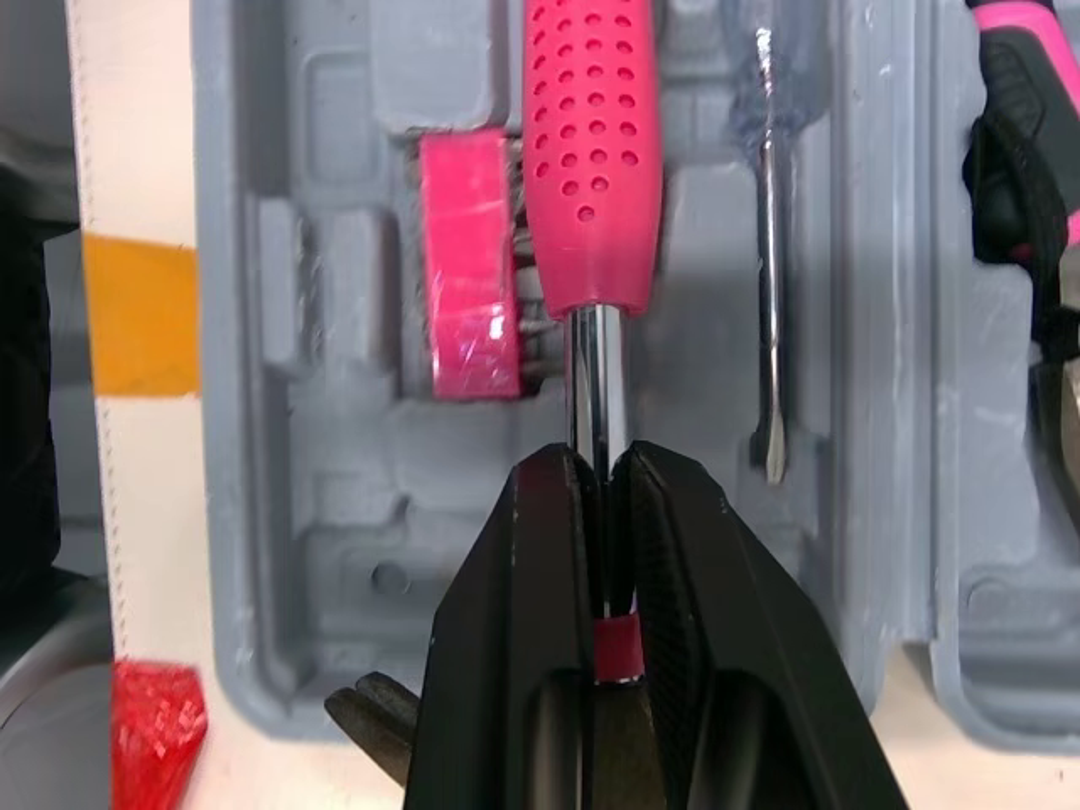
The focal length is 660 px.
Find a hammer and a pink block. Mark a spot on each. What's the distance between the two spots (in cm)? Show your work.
Hammer: at (591, 151), depth: about 9.9 cm
Pink block: at (469, 262), depth: about 11.9 cm
Offset across the image: about 2.4 cm
Depth offset = 11.9 - 9.9 = 2.0 cm
Total distance = sqrt(offset across the image^2 + depth offset^2) = sqrt(2.4^2 + 2.0^2) = 3.1 cm
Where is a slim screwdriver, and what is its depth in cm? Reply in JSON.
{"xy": [772, 253], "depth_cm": 12.0}
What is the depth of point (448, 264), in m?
0.119
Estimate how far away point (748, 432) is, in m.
0.123
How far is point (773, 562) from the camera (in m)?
0.069
